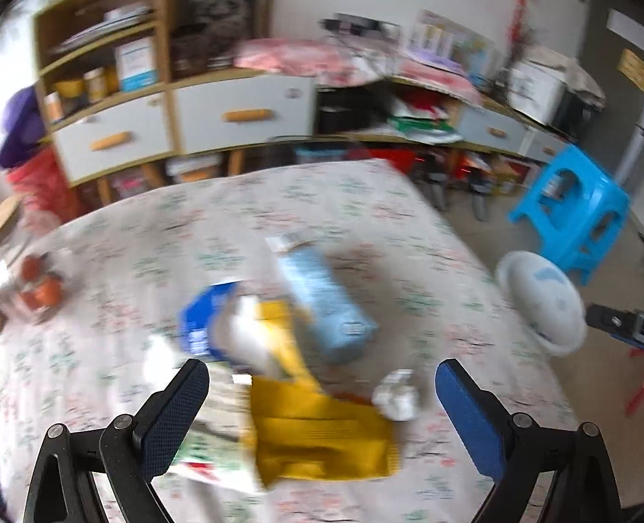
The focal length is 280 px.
quick q: the spot at pixel x=423, y=505 under 8 cm from the cam? Write 1 for yes and 0 for no. -> 0
Determine whether the spot at pixel x=347, y=394 is located at a distance greater than 14 cm from the camera. Write 1 for yes and 0 for no. -> 1
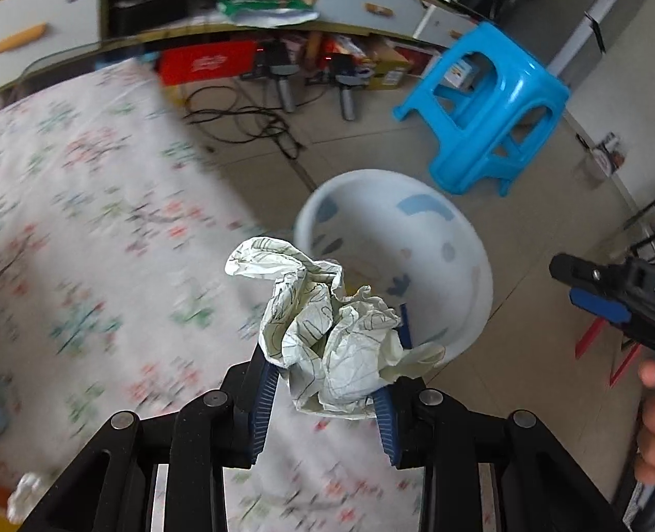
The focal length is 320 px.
quick q: the spot at pixel x=491, y=172 under 200 cm from the cam? Write 1 for yes and 0 for no. -> 1
Determine whether the spot at pixel x=526, y=32 is located at a distance greater than 40 cm from the camera. Write 1 for yes and 0 for no. -> 1
